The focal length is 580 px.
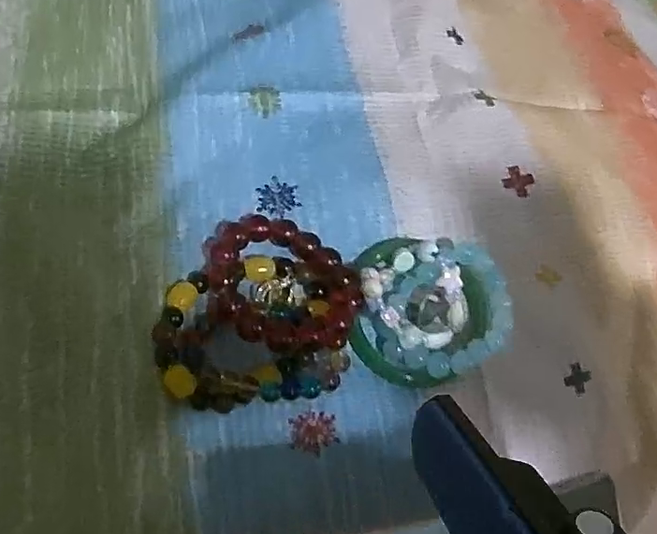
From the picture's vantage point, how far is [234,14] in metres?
0.34

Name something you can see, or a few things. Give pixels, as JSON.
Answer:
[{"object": "green bangle", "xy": [395, 367]}]

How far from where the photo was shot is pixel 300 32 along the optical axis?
0.34m

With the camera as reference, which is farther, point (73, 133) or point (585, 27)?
point (585, 27)

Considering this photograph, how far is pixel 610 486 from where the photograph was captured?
0.20 metres

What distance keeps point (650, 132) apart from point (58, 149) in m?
0.41

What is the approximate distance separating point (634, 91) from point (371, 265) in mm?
296

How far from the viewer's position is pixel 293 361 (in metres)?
0.25

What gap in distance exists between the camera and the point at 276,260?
0.895 feet

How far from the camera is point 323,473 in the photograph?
0.774 feet

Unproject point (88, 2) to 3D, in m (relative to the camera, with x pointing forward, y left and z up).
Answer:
(0.316, 0.145, 0.171)

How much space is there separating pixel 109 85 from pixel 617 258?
0.32 m

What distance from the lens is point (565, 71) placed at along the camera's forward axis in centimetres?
38.7

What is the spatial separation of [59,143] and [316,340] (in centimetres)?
16.6

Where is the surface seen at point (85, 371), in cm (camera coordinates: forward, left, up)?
(22.4, 10.0, -4.5)

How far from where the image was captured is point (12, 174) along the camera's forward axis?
255 mm

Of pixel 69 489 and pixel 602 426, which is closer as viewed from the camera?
pixel 69 489
